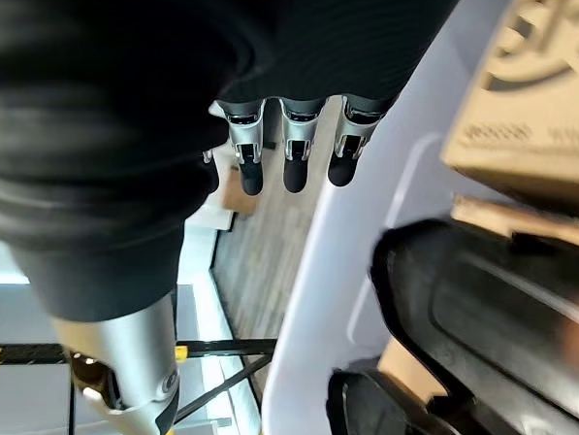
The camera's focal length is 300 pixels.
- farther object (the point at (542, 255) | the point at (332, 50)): the point at (542, 255)
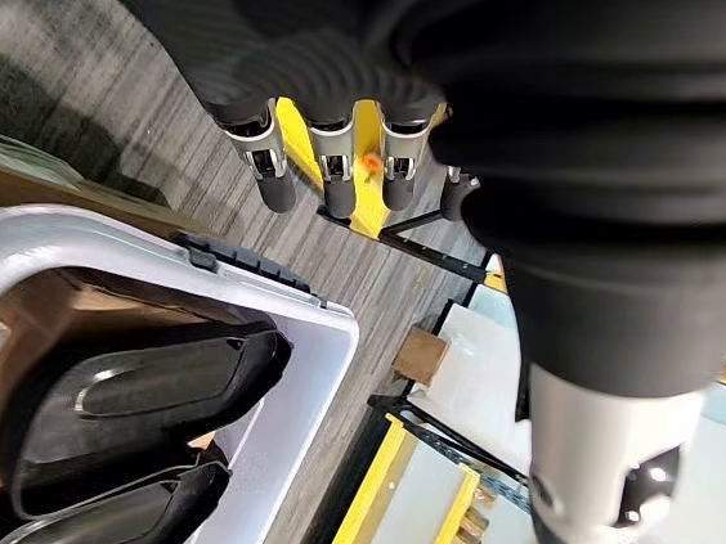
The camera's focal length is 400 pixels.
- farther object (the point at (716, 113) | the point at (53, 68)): the point at (53, 68)
